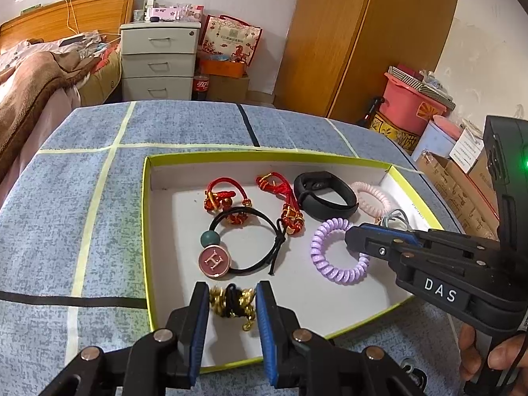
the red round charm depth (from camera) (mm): 149
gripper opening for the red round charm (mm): 20
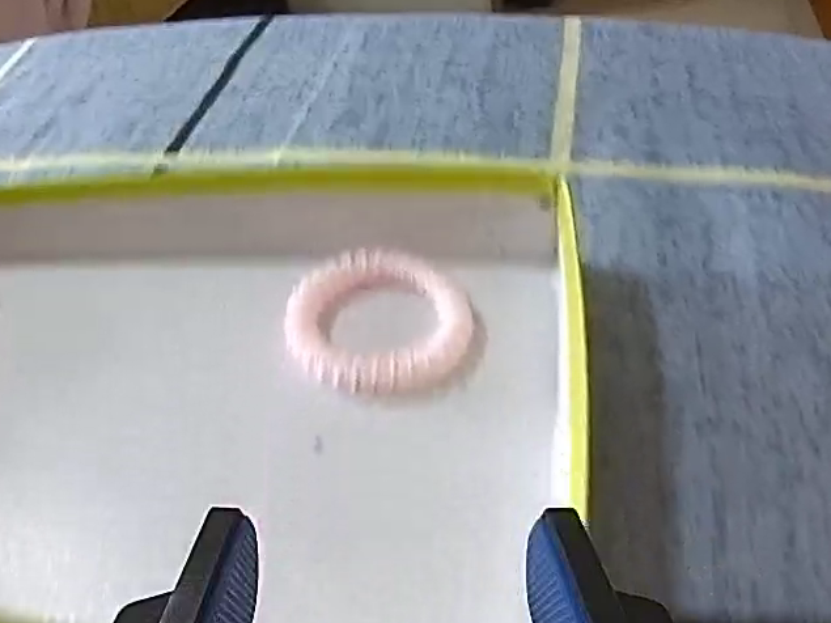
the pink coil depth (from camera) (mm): 218
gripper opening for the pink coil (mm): 54
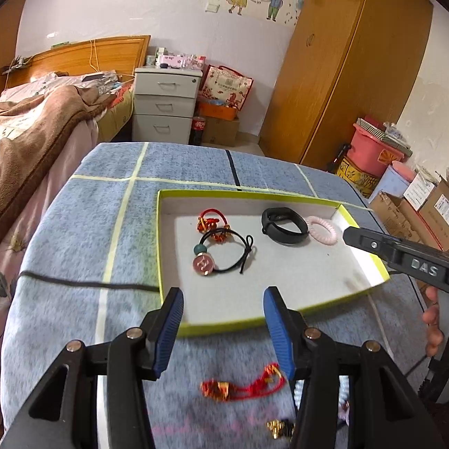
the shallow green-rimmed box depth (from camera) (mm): 230
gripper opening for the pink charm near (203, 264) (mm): 20
